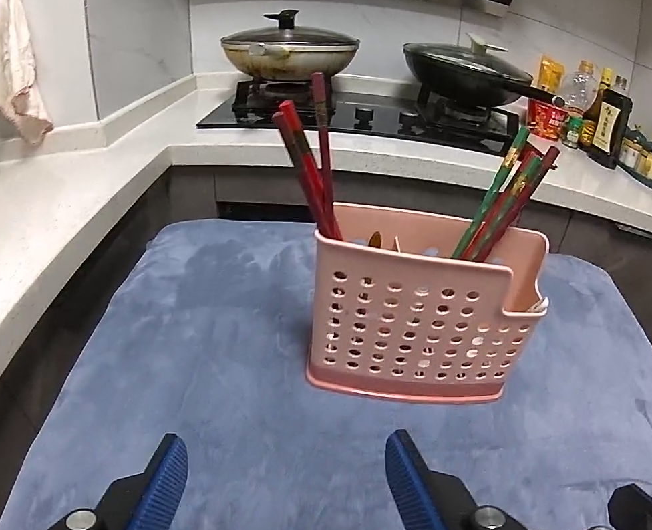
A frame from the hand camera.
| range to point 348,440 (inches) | 12.0 |
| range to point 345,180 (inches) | 29.0 |
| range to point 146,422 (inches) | 11.8 |
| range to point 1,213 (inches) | 18.8 |
